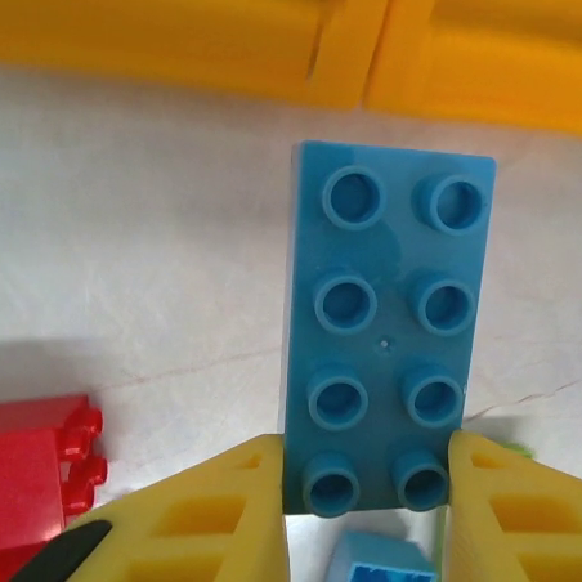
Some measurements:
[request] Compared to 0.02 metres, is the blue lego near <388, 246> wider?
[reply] Yes.
